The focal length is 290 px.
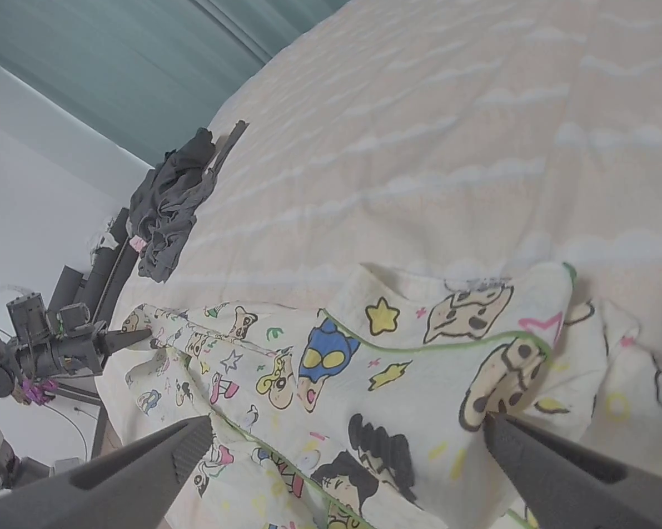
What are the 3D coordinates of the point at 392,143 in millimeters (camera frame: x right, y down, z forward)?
(59, -118, 266)

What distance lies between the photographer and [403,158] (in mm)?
245

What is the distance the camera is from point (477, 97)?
0.709 ft

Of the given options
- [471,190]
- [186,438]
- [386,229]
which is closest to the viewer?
[186,438]

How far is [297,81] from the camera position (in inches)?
25.03

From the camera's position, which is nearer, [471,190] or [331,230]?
[471,190]

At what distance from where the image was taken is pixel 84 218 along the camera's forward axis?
1.96 meters

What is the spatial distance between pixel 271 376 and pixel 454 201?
192mm

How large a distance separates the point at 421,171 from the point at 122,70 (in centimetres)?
222.9

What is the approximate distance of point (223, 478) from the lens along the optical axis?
0.19 meters

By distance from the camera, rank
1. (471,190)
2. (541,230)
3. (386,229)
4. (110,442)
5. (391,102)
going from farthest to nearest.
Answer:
(110,442), (391,102), (386,229), (471,190), (541,230)

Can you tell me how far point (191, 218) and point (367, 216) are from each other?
1.681 feet

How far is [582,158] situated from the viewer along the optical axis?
134mm

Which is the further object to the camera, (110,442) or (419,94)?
(110,442)

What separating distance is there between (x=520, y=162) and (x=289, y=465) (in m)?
0.26

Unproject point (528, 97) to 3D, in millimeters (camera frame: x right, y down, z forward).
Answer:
(153, -132, 178)

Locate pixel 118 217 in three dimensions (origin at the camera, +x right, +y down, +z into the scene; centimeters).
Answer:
(-177.9, -40.5, 208.6)

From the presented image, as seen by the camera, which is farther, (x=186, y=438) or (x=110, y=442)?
(x=110, y=442)

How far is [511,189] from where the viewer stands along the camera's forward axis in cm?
16.3

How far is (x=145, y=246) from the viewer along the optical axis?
0.65 m

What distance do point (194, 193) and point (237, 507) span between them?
674 millimetres

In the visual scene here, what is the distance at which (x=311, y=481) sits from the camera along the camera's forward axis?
0.489ft

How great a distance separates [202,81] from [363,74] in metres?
1.64
